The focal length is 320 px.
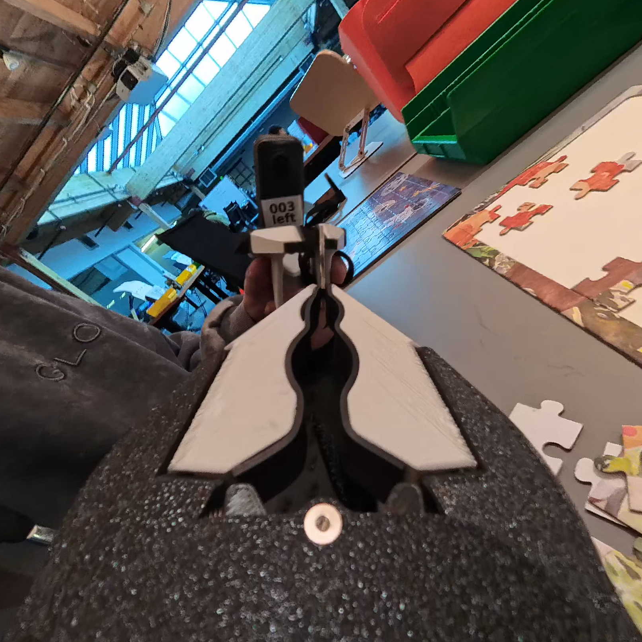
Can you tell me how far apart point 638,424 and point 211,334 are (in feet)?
1.143

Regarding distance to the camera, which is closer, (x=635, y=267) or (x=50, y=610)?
(x=50, y=610)

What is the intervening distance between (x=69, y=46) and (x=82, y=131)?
885 millimetres

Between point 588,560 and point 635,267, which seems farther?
point 635,267

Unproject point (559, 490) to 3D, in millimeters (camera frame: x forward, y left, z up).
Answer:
(59, -45, -32)

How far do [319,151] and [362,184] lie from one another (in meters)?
2.004

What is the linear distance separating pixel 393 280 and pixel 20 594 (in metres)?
0.386

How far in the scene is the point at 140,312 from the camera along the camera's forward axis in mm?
4028

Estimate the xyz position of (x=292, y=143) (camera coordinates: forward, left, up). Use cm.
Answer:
(28.3, 2.5, 15.7)

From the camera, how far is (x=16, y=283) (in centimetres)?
34.2

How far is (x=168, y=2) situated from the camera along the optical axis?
3.988 metres

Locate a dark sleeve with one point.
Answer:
[49, 372]

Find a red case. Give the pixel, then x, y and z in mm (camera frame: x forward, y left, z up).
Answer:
(421,12), at (554, -177, 541)

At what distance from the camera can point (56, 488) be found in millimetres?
236

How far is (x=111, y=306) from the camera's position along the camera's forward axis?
4.978m

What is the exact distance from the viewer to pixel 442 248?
348 mm

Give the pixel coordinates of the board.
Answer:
(606, 235)

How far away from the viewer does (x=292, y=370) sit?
0.288 feet

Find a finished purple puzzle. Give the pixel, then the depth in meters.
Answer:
(396,202), 0.541 meters

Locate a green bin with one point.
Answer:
(545, 74)

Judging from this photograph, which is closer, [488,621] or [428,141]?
[488,621]

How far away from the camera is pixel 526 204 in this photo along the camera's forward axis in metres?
0.295
